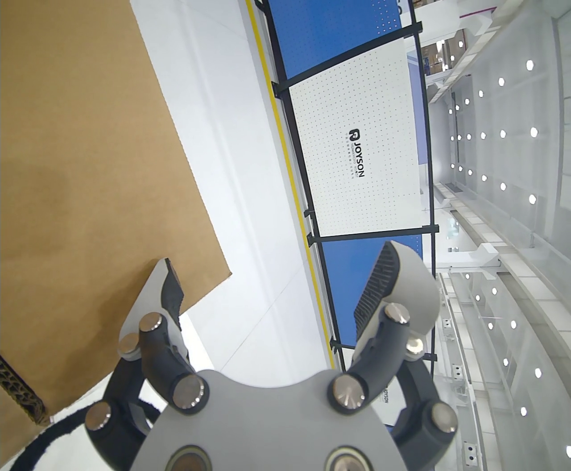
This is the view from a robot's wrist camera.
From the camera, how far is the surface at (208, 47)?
122 centimetres.
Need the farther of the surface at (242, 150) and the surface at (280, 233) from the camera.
The surface at (280, 233).
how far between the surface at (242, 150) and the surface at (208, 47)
63 centimetres.
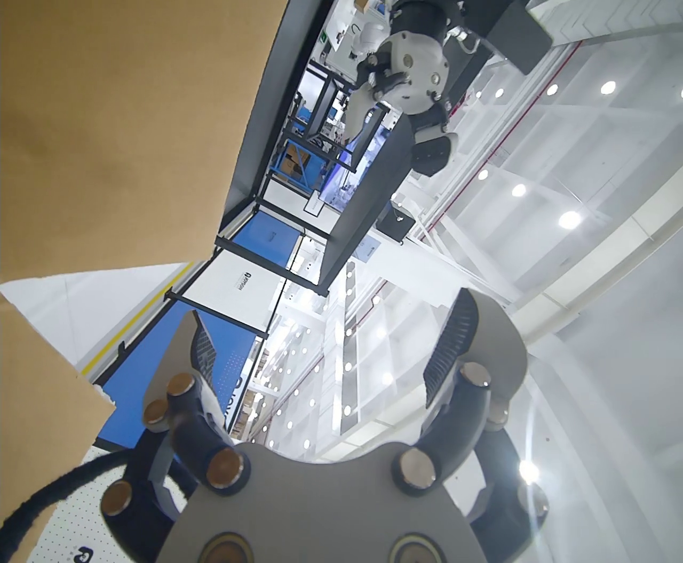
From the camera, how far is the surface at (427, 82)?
24 centimetres.
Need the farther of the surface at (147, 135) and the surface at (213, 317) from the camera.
The surface at (213, 317).
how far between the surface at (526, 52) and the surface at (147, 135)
27 centimetres.
